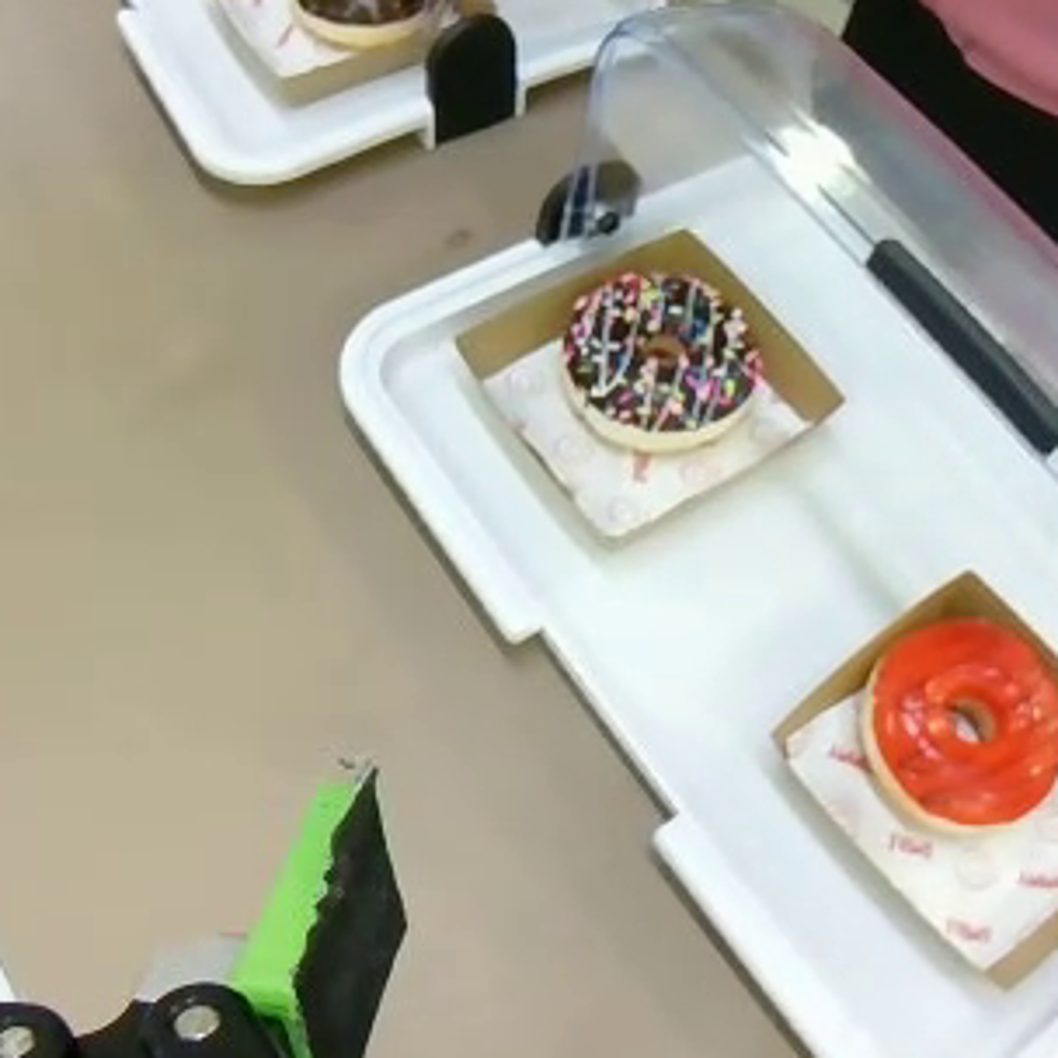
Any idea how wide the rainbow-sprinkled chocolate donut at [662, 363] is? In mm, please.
93 millimeters

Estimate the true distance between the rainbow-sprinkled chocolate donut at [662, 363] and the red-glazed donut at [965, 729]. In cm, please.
21.6 centimeters

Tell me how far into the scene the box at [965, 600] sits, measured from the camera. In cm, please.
55.7 centimeters

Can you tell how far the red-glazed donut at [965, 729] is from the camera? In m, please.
0.524 meters

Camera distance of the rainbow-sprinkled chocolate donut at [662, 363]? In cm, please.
58.7 centimeters

